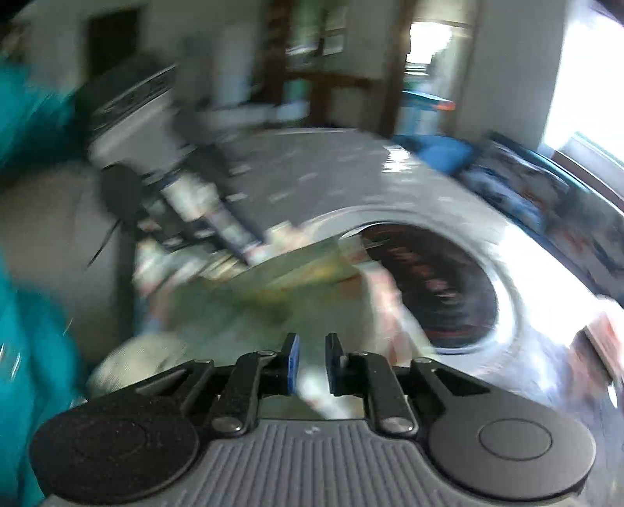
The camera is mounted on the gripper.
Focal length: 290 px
Find which of the point at 437,100 and the point at 228,71 lies farther from the camera. Answer in a sentence.
Measured from the camera, the farther of the point at 437,100 and the point at 228,71 is the point at 228,71.
From the camera, how far is the point at 222,324? Answer in a sentence.
The camera depth at the point at 222,324 is 0.23 meters.
Can you tell how far the point at 481,119 is from the camera? Answer in a sentence.
The distance from the camera to the point at 481,119 is 1.64 meters.
I want the depth gap: how far behind the point at 191,455 is the point at 104,188? Answer in a sentence.
The front-to-back separation from the point at 191,455 back to the point at 104,188 is 0.13 meters.
